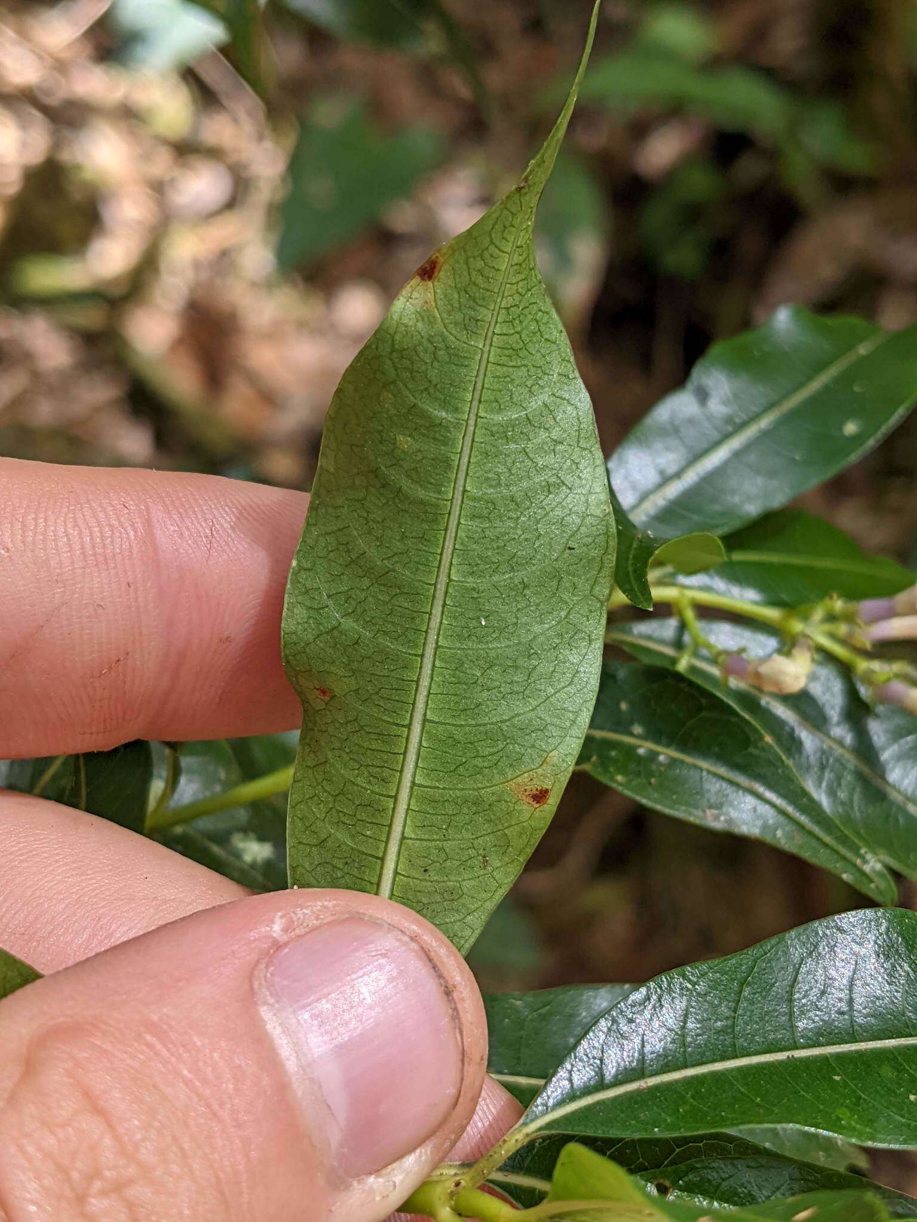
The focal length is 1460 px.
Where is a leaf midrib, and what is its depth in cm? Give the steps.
Location: (436, 610)
Edges: (387, 898), (519, 229)
Size in pixels = sqrt((519 - 387)**2 + (898 - 229)**2) = 682 px
True size ~ 6.0 cm
Distance = focal length * true size / size in pixels = 1460 * 6.0 / 682 = 12.8 cm
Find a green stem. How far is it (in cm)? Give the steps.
Location: (224, 799)
Edges: (147, 826), (292, 776)
Size in pixels = sqrt((292 - 147)**2 + (826 - 776)**2) = 153 px
True size ~ 1.8 cm
Distance = focal length * true size / size in pixels = 1460 * 1.8 / 153 = 17.2 cm
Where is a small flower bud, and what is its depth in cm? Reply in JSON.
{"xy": [774, 670], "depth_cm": 15.3}
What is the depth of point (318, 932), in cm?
12.9
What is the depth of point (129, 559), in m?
0.165
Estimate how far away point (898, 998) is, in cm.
12.9
